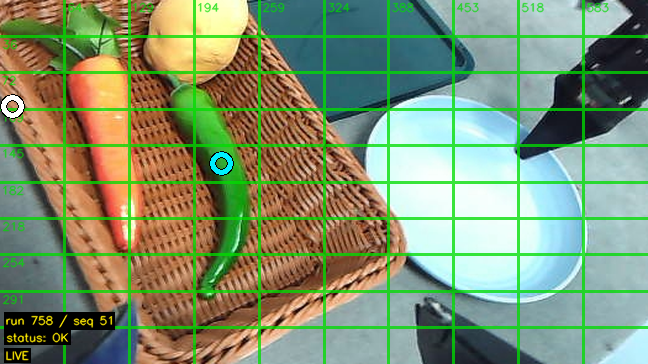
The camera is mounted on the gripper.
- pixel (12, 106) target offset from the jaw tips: 15.8 cm to the left / 0.9 cm up / 22.6 cm forward.
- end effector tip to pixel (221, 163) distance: 27.2 cm.
